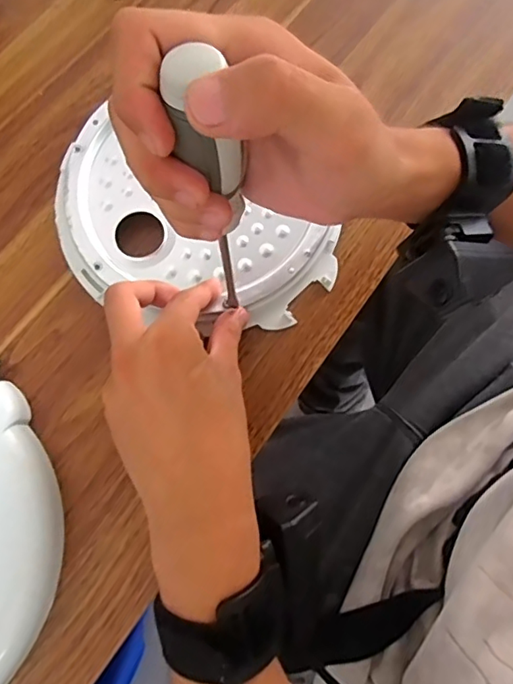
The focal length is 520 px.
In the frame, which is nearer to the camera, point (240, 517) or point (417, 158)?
point (417, 158)

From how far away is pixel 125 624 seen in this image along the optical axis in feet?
1.068

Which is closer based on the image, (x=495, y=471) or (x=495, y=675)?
(x=495, y=675)

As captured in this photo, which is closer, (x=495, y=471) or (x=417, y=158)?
(x=417, y=158)

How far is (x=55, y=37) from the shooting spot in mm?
393

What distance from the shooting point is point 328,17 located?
400 millimetres

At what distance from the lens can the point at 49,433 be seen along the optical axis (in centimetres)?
34.5

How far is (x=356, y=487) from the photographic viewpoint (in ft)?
1.614

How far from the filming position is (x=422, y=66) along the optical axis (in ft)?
1.272

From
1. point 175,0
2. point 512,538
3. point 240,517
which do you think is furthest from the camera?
point 175,0

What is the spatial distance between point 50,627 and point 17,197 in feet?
0.913

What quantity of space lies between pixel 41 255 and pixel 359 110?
0.910 ft

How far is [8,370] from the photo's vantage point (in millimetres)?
349

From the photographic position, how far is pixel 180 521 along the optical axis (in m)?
0.253

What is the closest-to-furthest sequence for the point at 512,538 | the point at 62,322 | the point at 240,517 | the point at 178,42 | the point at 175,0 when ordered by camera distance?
the point at 178,42 → the point at 240,517 → the point at 512,538 → the point at 62,322 → the point at 175,0

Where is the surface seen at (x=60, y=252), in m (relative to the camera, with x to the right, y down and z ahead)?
(-0.137, -0.064, 0.363)

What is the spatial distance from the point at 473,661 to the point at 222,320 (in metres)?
0.218

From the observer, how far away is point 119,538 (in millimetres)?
331

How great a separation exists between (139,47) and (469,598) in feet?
1.029

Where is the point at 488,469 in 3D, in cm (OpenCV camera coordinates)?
(18.3, 9.8, 42.4)

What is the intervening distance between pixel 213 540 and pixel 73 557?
0.131 meters

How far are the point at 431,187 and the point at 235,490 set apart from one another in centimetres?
16.4

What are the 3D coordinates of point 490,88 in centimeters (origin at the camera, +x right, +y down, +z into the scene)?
(18.1, -19.6, 38.1)
